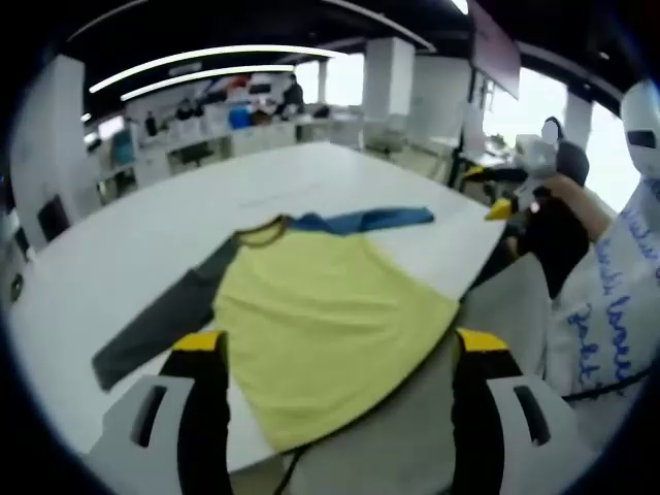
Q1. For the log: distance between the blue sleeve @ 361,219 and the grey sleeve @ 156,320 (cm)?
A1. 51.6

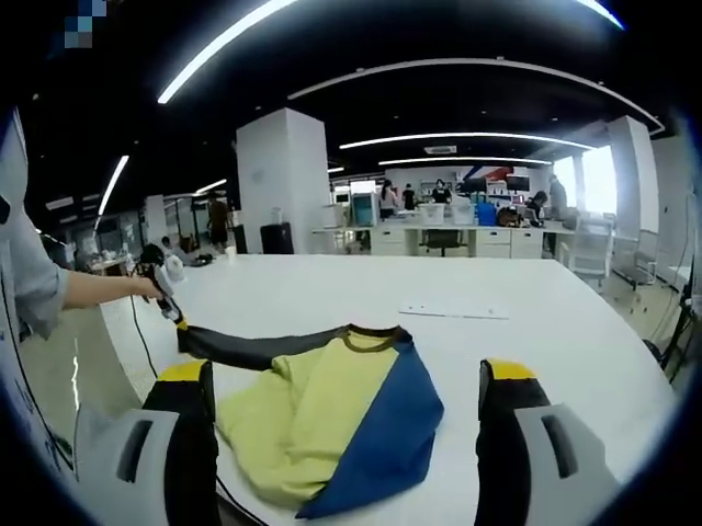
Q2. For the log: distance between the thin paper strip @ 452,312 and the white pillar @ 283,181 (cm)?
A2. 287.1

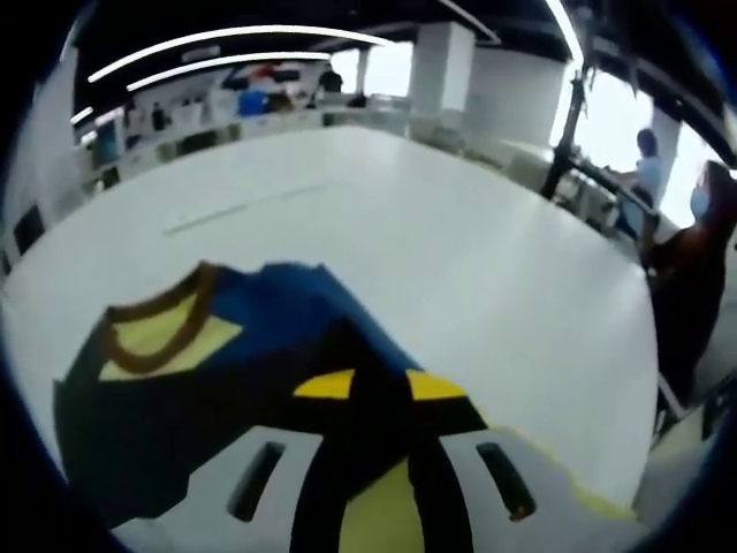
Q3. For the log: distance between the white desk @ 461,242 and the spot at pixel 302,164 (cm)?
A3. 37.0

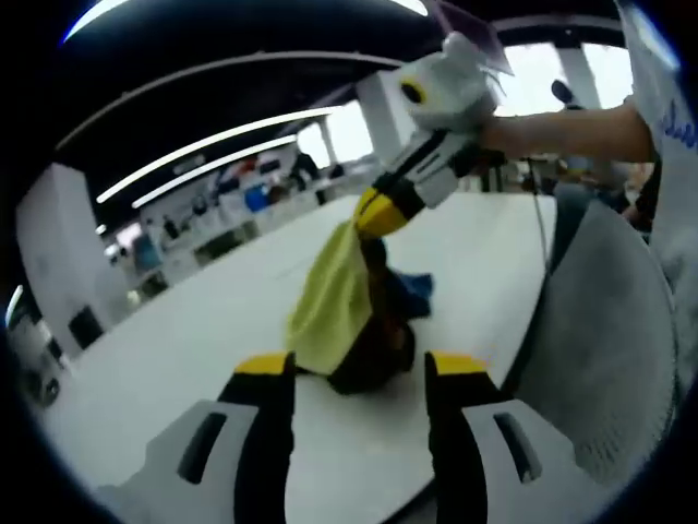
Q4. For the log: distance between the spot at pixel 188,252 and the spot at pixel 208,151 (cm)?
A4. 463.9

